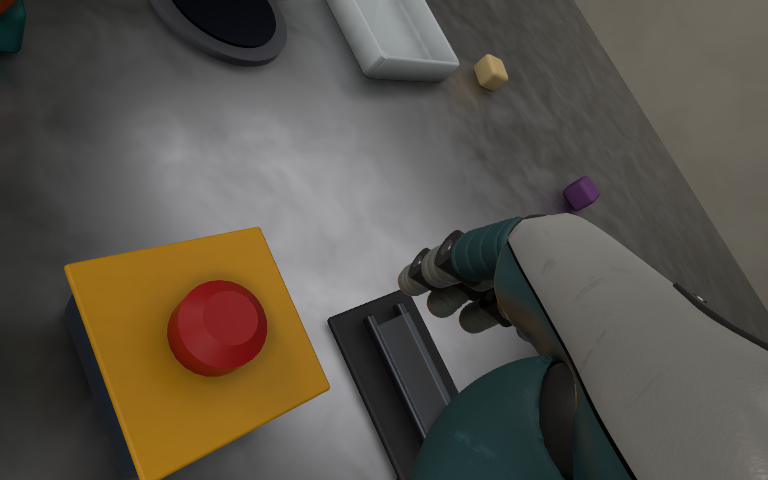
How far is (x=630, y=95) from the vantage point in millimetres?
1141

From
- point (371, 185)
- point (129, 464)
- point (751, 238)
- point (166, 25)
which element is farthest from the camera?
point (751, 238)

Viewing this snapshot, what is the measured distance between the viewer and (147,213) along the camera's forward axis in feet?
1.063

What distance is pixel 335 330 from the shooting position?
36.7 cm

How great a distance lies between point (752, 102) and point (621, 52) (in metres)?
0.816

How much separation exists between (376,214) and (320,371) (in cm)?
19.2

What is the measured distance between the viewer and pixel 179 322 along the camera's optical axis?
0.239 meters

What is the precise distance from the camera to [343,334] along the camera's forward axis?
1.209 ft

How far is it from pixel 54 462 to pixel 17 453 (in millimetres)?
16

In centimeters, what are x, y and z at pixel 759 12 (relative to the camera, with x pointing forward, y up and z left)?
(278.5, 125.3, -206.9)

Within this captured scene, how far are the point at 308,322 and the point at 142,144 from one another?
167 mm

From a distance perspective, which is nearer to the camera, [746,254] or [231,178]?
[231,178]

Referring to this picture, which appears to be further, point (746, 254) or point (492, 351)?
point (746, 254)

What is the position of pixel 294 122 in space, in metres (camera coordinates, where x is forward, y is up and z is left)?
(0.443, 0.103, 0.078)

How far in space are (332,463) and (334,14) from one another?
17.57 inches

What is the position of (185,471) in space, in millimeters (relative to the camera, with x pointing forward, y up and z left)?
(274, -125, 107)

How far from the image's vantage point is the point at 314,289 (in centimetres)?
37.8

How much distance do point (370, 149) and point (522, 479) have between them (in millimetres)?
422

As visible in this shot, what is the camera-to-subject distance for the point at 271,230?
0.377 m

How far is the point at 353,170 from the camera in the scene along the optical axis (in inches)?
18.20

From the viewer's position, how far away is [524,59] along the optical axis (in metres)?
0.841

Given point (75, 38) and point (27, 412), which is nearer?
point (27, 412)

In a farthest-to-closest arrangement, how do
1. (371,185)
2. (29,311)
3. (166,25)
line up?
1. (371,185)
2. (166,25)
3. (29,311)
